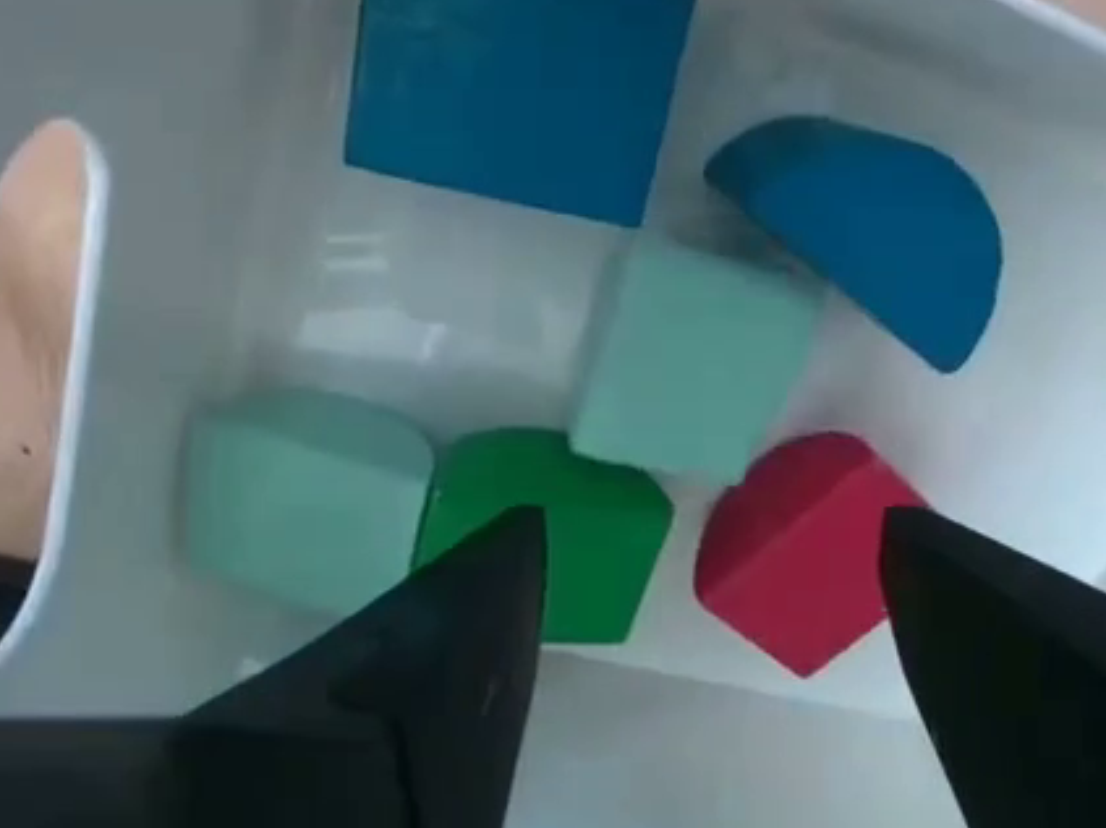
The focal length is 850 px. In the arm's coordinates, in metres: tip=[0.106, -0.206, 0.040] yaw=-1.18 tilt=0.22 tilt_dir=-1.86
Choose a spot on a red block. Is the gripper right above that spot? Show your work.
Red block: pixel (790, 536)
Going straight down, the gripper lands at: (661, 442)
Offset right in the image ≈ 0.020 m
Offset up in the image ≈ -0.017 m
Image right, in the arm's axes = (cos(yaw), sin(yaw)) = (cos(-1.18), sin(-1.18)) = (0.381, -0.925)
Image up, in the arm's axes = (-sin(yaw), cos(yaw)) = (0.925, 0.381)
Move = offset right × image right + offset up × image up = 0.020 × (0.381, -0.925) + (-0.017) × (0.925, 0.381) = (-0.008, -0.025) m
New position = tip + move = (0.106, -0.206) + (-0.008, -0.025) = (0.098, -0.231) m
Length of the move = √((-0.008)² + (-0.025)²) = 0.026 m
Lined up (within 0.02 m)? 0.026 ≥ 0.02, so no
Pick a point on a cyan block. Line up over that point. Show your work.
Cyan block: pixel (309, 466)
Going straight down, the gripper lands at: (661, 442)
Offset right in the image ≈ -0.054 m
Offset up in the image ≈ -0.002 m
Image right, in the arm's axes = (cos(yaw), sin(yaw)) = (cos(-1.18), sin(-1.18)) = (0.381, -0.925)
Image up, in the arm's axes = (-sin(yaw), cos(yaw)) = (0.925, 0.381)
Move = offset right × image right + offset up × image up = -0.054 × (0.381, -0.925) + (-0.002) × (0.925, 0.381) = (-0.022, 0.049) m
New position = tip + move = (0.106, -0.206) + (-0.022, 0.049) = (0.084, -0.157) m
Length of the move = √((-0.022)² + 0.049²) = 0.054 m
Lined up before the move (within 0.02 m)? 0.054 ≥ 0.02, so no
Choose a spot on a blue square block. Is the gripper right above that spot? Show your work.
Blue square block: pixel (519, 35)
Going straight down, the gripper lands at: (661, 442)
Offset right in the image ≈ -0.019 m
Offset up in the image ≈ 0.060 m
Image right, in the arm's axes = (cos(yaw), sin(yaw)) = (cos(-1.18), sin(-1.18)) = (0.381, -0.925)
Image up, in the arm's axes = (-sin(yaw), cos(yaw)) = (0.925, 0.381)
Move = offset right × image right + offset up × image up = -0.019 × (0.381, -0.925) + 0.060 × (0.925, 0.381) = (0.048, 0.040) m
New position = tip + move = (0.106, -0.206) + (0.048, 0.040) = (0.154, -0.166) m
Length of the move = √(0.048² + 0.040²) = 0.062 m
Lined up (within 0.02 m)? 0.062 ≥ 0.02, so no
